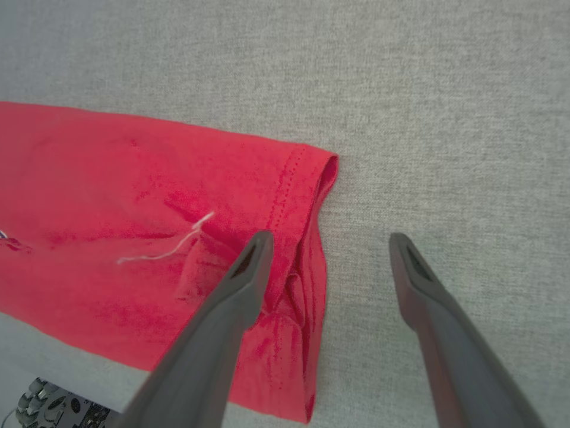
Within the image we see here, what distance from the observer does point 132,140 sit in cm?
16.7

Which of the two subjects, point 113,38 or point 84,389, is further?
point 84,389

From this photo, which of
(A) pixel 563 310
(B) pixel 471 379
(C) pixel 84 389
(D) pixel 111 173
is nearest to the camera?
(B) pixel 471 379

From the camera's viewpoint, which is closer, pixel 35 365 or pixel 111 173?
pixel 111 173

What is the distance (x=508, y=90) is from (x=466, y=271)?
0.078 metres

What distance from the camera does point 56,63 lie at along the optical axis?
0.685ft

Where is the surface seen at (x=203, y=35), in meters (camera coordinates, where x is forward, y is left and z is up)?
(0.163, 0.045, 0.097)

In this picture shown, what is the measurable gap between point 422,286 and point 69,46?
0.259 m

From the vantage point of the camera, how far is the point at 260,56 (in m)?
0.150

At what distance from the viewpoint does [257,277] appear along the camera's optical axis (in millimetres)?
90

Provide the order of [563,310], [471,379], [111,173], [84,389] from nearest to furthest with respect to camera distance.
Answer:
[471,379] → [563,310] → [111,173] → [84,389]

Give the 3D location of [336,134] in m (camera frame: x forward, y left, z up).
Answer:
(0.135, -0.024, 0.037)

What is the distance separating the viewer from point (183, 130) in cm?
15.6

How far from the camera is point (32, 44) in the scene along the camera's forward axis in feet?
0.724

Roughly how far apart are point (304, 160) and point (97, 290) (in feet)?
0.496

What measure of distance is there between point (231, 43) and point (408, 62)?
9.2 cm

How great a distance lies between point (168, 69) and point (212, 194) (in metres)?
0.083

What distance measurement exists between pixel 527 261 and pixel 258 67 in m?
0.152

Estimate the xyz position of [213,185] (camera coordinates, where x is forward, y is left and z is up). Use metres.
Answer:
(0.145, 0.034, 0.014)

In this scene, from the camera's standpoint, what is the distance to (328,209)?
0.137 metres

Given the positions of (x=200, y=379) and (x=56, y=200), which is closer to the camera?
(x=200, y=379)

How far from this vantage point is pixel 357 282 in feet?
0.438

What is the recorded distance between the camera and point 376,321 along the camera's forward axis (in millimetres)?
131
